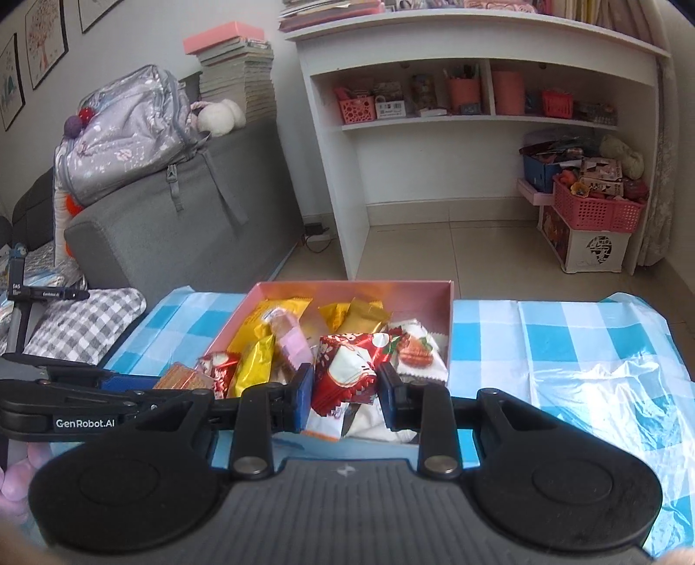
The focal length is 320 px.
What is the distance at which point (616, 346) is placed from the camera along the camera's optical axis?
26.6 cm

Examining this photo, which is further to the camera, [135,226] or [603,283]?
[603,283]

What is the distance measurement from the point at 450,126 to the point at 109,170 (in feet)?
3.54

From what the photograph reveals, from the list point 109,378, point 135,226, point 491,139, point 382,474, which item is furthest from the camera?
point 491,139

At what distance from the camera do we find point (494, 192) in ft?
3.76

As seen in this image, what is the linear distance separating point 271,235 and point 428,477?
1.05m

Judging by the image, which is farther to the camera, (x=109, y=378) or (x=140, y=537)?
(x=109, y=378)

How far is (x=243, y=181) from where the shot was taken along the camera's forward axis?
0.86 m

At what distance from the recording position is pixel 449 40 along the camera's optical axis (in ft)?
1.77

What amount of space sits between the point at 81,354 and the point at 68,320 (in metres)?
0.09

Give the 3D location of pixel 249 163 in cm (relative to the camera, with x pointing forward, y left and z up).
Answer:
(88.9, 28.5, 39.8)

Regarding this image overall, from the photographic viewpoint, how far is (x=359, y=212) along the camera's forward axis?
1.13 meters

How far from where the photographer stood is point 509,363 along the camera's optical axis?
294 mm

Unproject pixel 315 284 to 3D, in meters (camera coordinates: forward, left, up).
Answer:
(0.398, 0.037, 0.014)

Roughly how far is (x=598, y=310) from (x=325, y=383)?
382mm

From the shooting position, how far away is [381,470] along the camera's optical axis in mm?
55

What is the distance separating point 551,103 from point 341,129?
0.70m

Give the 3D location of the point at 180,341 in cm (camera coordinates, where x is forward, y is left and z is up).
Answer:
(42.4, 23.7, -6.6)

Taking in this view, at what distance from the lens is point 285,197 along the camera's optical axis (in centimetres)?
113.1

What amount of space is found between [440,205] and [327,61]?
754mm

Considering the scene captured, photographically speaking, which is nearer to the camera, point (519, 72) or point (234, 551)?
point (234, 551)

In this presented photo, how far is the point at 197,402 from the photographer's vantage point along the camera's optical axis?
0.08m

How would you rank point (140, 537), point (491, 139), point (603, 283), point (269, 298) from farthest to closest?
point (491, 139) → point (603, 283) → point (269, 298) → point (140, 537)
